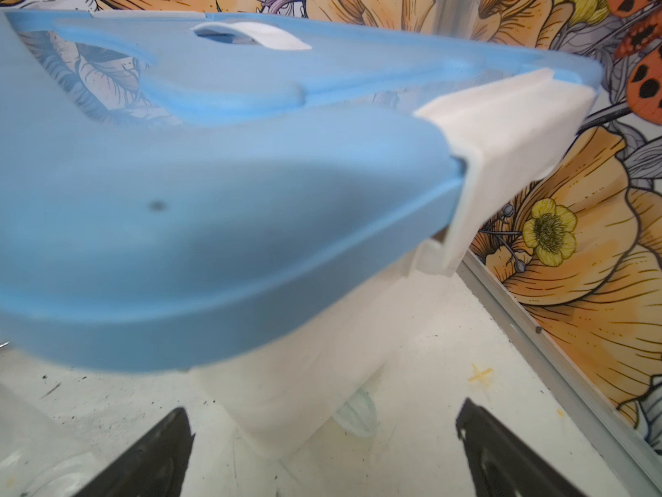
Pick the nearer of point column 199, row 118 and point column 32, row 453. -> Point column 199, row 118
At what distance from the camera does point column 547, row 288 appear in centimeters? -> 30.1 centimetres
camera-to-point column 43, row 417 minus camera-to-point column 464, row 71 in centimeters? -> 4.7 centimetres
